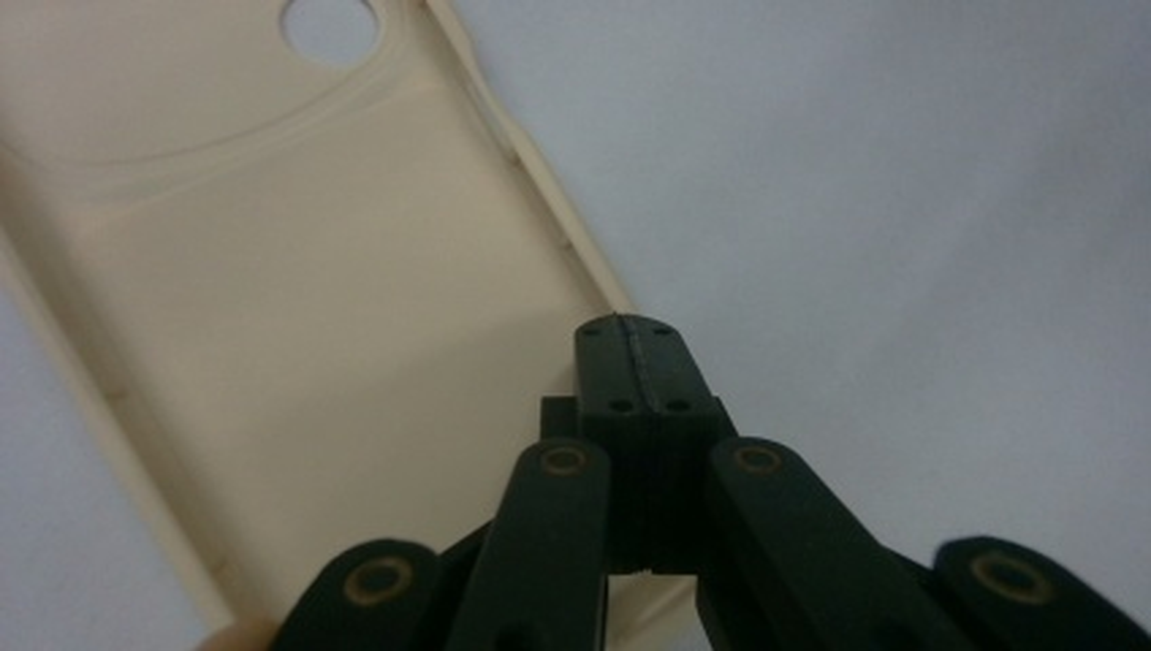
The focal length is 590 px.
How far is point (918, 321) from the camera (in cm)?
13.4
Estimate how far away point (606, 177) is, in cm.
12.2
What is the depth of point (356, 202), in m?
0.11
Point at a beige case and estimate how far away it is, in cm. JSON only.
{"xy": [302, 250], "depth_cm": 10.6}
